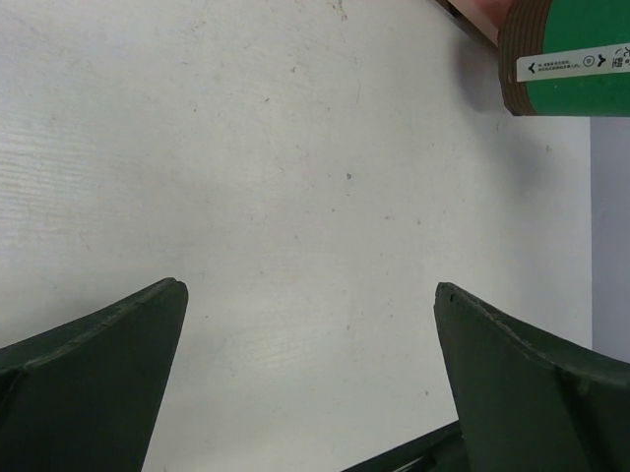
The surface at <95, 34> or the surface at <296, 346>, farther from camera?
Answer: the surface at <296, 346>
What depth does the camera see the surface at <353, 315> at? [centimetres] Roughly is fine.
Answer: 33 cm
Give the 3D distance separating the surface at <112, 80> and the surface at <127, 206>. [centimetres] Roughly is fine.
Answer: 6 cm
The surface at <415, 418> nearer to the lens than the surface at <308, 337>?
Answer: no
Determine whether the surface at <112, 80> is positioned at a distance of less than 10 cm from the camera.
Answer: no
